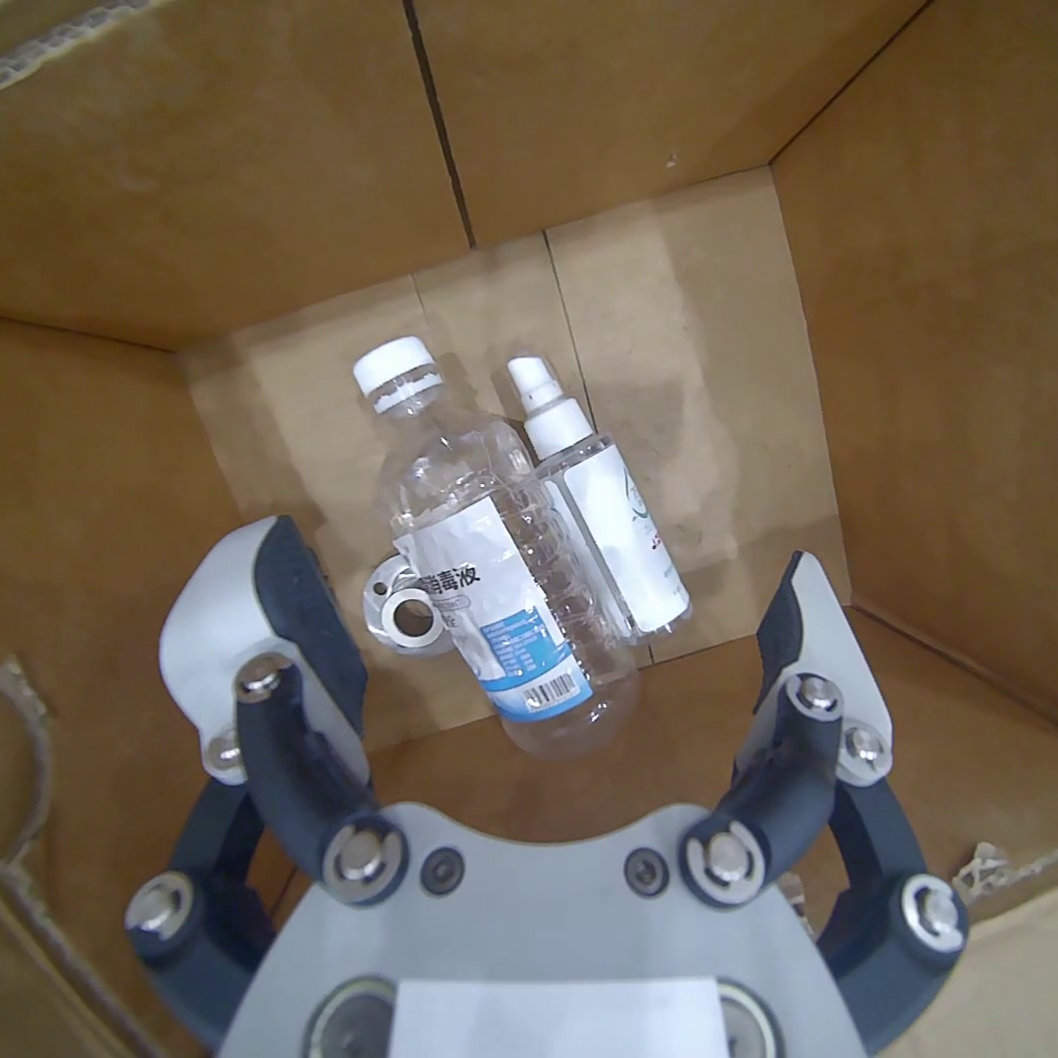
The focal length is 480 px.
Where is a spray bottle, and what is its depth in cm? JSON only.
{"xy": [617, 523], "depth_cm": 20.6}
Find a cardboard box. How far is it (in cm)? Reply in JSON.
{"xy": [929, 402], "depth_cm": 16.8}
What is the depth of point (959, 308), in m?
0.14
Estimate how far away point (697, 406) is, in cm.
23.8
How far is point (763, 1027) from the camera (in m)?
0.05
